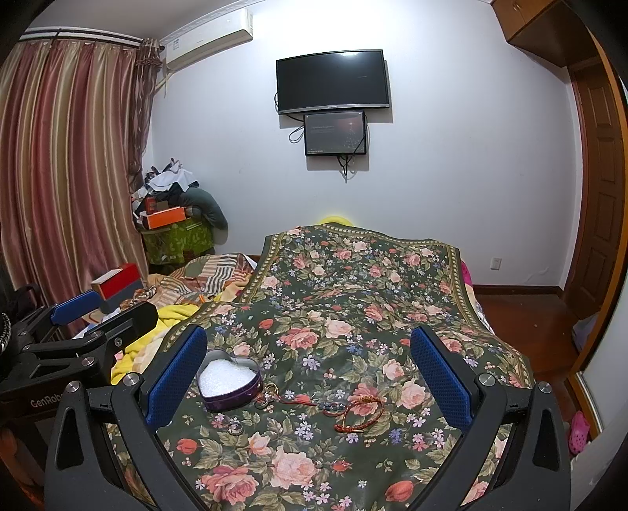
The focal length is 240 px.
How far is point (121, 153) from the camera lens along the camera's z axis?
4.617 feet

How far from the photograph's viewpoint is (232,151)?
1.651m

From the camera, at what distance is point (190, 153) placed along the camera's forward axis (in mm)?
1734

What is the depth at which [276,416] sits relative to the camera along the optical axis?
0.280m

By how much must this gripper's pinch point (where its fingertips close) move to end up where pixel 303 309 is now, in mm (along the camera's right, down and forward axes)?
(-7, 65, 360)

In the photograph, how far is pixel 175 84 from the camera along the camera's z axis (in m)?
1.531

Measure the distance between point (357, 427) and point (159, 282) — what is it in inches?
41.90

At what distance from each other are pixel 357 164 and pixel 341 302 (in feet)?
3.888

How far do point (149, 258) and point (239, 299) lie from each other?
4.635 ft

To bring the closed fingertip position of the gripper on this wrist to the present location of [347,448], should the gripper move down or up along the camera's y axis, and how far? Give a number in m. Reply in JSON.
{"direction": "down", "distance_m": 0.195}

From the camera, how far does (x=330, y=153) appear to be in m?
1.423

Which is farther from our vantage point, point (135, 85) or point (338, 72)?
point (135, 85)

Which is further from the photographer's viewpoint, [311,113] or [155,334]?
[311,113]

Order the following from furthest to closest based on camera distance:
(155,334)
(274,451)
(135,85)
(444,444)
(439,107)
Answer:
(135,85), (439,107), (155,334), (274,451), (444,444)

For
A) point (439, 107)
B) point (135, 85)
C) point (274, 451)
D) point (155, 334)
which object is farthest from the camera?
point (135, 85)

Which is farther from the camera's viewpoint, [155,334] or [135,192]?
[135,192]

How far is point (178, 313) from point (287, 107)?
1.418 meters

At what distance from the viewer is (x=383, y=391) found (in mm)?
305

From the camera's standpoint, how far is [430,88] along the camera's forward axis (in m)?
1.131

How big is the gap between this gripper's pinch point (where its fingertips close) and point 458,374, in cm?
8.2

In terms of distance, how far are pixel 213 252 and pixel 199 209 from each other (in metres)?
0.463

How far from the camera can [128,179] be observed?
1.629 meters

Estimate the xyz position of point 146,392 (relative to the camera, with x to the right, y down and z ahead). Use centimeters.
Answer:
(-5.4, 4.5, 6.0)

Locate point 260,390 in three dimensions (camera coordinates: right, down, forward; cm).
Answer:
(-6.8, 19.7, 32.3)

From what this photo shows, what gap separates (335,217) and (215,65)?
5.324 feet

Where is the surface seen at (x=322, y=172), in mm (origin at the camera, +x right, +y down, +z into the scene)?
(111, -586, 1555)

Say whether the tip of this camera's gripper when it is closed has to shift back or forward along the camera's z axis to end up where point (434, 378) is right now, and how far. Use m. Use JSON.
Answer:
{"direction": "back", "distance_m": 0.046}
